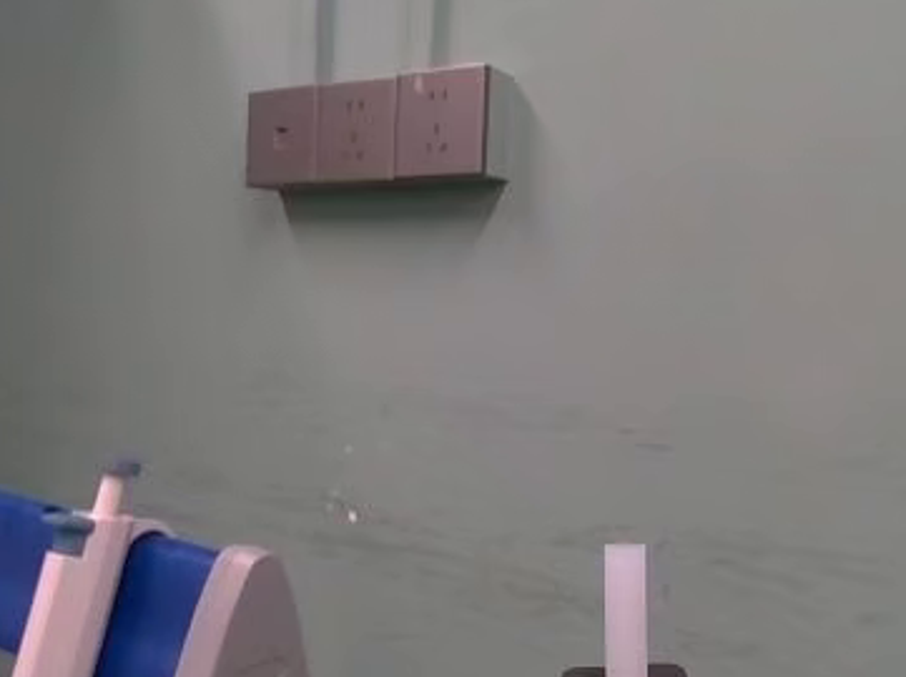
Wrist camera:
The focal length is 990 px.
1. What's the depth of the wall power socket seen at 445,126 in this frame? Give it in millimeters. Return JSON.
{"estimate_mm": 774}
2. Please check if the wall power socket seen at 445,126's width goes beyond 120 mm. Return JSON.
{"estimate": false}
